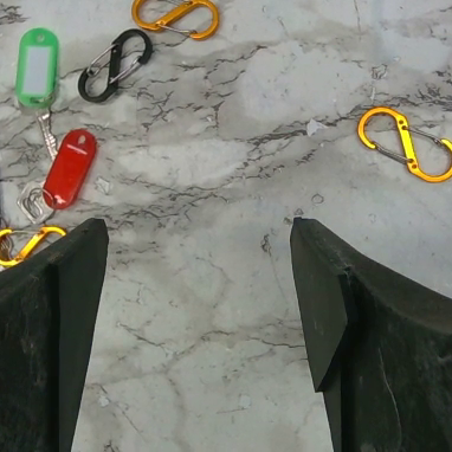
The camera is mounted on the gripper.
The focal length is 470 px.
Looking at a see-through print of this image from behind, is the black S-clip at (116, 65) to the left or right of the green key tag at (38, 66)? Left.
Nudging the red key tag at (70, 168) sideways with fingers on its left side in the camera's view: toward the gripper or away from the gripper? Toward the gripper.
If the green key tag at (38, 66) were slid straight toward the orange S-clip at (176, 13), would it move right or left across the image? Right.
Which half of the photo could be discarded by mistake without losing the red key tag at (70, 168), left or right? Right.
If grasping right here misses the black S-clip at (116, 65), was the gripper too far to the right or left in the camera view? Right.
